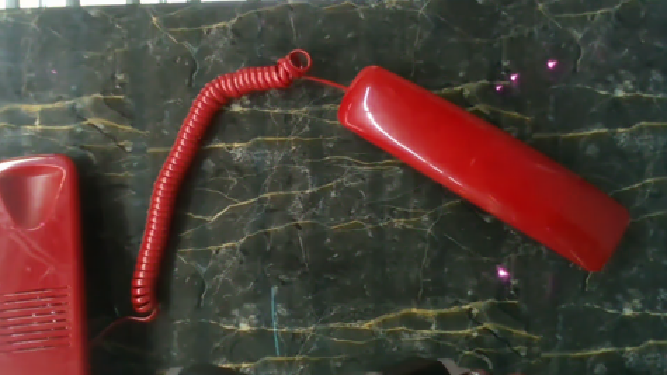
how far away is the spot at pixel (336, 201) from the camera in this shot
Report lengths in cm.
Answer: 42.2 centimeters
I want to know how far the spot at pixel (542, 266) is from the camera. Report lengths in cm.
Answer: 42.6 centimeters
Let me know the depth of the spot at pixel (261, 127). Report lengths in cm.
Answer: 42.0 centimeters
What depth would a depth sensor at the camera report for the spot at pixel (607, 204) (cm)?
Answer: 39.7 centimeters
